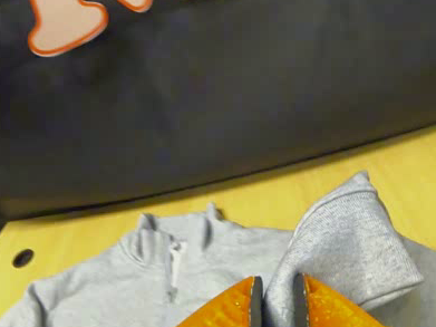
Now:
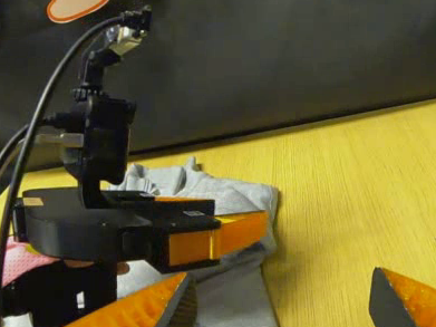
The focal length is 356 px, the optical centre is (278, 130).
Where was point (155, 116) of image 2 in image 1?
[161, 157]
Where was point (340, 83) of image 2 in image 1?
[369, 110]
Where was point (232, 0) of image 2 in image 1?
[250, 23]
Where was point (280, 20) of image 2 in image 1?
[305, 45]
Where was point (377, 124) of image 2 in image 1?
[410, 152]
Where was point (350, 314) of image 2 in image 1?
out of view
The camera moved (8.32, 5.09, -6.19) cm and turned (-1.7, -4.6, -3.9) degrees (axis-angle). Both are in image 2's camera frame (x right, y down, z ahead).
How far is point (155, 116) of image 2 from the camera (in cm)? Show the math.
In image 1: (161, 157)
Lens distortion: too large to triangulate
Estimated depth ≈ 60.6 cm
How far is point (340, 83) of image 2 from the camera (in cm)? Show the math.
In image 1: (369, 110)
Lens distortion: too large to triangulate
Estimated depth ≈ 59.1 cm
